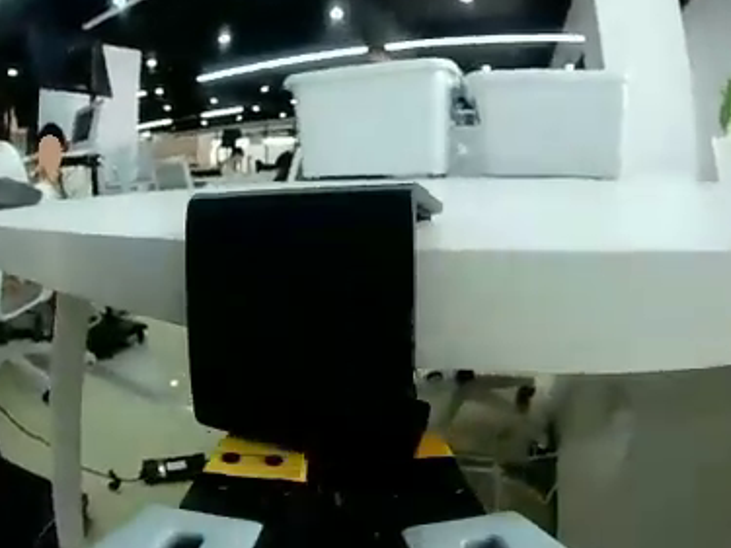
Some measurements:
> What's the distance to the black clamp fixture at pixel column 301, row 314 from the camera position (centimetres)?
The depth is 7.4 cm.
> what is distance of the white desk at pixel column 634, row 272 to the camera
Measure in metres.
About 0.063 m.
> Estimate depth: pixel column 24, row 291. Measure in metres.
1.075 m from the camera.
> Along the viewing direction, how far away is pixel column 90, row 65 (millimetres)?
It's about 1460 mm away.
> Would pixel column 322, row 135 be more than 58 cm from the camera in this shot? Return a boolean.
true
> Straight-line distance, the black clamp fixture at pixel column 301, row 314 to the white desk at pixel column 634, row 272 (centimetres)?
They're about 6.1 cm apart.
